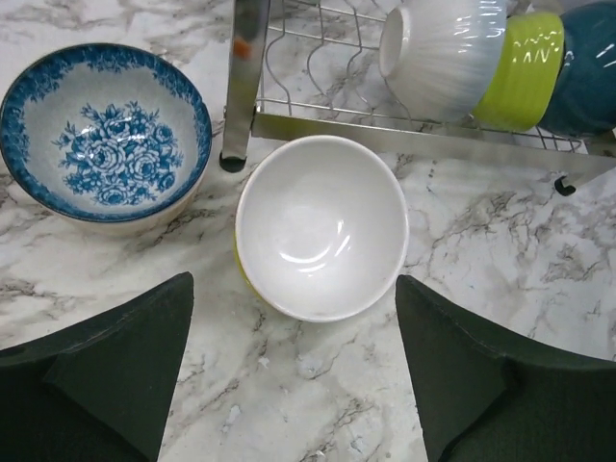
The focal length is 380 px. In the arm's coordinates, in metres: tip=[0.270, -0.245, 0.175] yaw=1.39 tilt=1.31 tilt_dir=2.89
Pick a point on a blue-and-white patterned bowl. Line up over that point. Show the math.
Blue-and-white patterned bowl: at (106, 127)
Going straight down, the gripper lands at: (248, 343)
Error right in the picture ≈ -0.118 m
Error up in the picture ≈ 0.140 m
Picture right, in the arm's axes = (cos(yaw), sin(yaw)) = (cos(1.39), sin(1.39)) = (0.180, 0.984)
Picture up, in the arm's axes = (-sin(yaw), cos(yaw)) = (-0.984, 0.180)
Move = error right × picture right + error up × picture up = -0.118 × (0.180, 0.984) + 0.140 × (-0.984, 0.180) = (-0.159, -0.091) m
Target = tip + move = (0.270, -0.245) + (-0.159, -0.091) = (0.111, -0.336) m
Length of the move = √((-0.159)² + (-0.091)²) = 0.183 m
Already lined up (within 0.02 m)? 0.183 ≥ 0.02, so no
